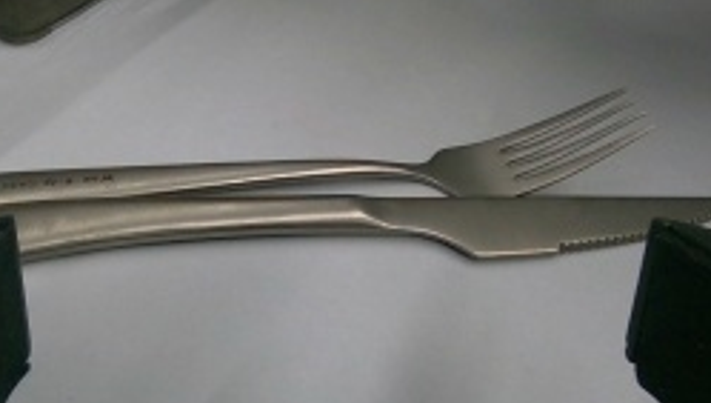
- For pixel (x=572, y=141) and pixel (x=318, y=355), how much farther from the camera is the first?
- The extra depth of pixel (x=572, y=141) over pixel (x=318, y=355) is 7.5 cm.
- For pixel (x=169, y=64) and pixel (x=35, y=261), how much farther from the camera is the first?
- The extra depth of pixel (x=169, y=64) over pixel (x=35, y=261) is 6.4 cm.
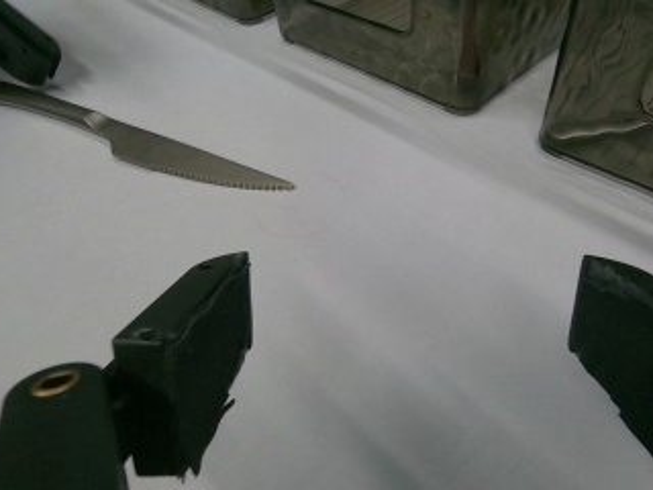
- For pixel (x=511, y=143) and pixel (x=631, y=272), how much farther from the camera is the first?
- The extra depth of pixel (x=511, y=143) over pixel (x=631, y=272) is 11.3 cm.
